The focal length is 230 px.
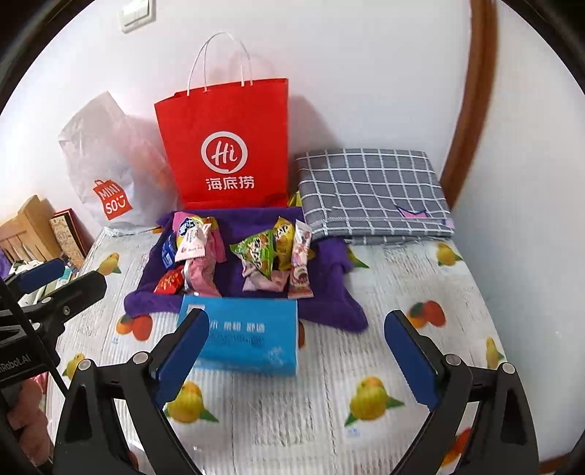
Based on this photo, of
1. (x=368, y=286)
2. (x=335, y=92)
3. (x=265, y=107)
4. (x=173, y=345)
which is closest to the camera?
(x=173, y=345)

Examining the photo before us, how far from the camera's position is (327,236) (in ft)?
1.23

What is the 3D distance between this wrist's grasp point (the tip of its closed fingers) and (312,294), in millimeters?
215

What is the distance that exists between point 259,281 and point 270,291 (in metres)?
0.03

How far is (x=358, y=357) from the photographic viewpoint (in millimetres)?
278

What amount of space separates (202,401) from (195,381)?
3.1cm

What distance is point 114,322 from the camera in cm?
28.4

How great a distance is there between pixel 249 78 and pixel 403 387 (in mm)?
605

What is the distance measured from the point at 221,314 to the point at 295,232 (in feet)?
0.59

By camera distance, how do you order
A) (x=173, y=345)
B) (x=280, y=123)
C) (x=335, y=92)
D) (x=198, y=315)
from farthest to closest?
(x=335, y=92)
(x=280, y=123)
(x=198, y=315)
(x=173, y=345)

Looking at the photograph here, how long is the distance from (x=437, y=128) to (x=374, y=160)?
0.22 metres

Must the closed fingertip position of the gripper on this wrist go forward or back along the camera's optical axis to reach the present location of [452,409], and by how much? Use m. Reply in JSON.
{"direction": "back", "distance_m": 0.087}

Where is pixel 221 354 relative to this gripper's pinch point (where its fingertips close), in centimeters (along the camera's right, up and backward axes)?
(-8.8, -8.4, -9.6)

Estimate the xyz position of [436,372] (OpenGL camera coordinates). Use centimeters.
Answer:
(5.0, -4.5, -6.1)

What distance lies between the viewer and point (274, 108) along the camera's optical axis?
0.995ft

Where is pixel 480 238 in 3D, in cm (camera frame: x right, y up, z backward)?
(49.4, 2.7, -45.9)

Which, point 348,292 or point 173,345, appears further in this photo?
point 348,292

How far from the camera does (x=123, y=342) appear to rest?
263 mm

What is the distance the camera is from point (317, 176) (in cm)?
45.1

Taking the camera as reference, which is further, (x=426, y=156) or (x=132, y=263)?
(x=426, y=156)

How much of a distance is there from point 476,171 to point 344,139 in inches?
14.87

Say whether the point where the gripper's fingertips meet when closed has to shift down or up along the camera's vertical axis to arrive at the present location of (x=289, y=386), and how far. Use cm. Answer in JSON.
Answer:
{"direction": "down", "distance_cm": 14.1}

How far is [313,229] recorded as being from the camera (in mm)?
384

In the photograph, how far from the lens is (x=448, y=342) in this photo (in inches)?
11.04

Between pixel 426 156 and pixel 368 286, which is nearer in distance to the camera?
pixel 368 286

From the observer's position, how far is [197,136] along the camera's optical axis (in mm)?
319

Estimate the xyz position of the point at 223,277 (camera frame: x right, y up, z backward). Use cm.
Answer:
(-12.4, -4.9, -36.1)
